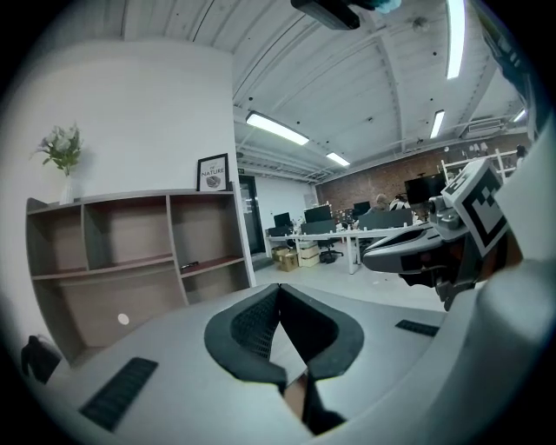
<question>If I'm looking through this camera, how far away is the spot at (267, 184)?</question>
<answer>around 416.4 cm</answer>
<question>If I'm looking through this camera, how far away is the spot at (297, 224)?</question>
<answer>around 316.6 cm</answer>
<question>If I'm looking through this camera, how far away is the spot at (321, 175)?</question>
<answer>around 482.1 cm</answer>
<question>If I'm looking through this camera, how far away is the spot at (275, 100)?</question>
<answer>around 155.2 cm</answer>
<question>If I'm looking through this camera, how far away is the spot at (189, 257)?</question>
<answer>around 48.6 cm</answer>
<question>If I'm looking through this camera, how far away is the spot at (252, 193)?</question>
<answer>around 388.9 cm</answer>
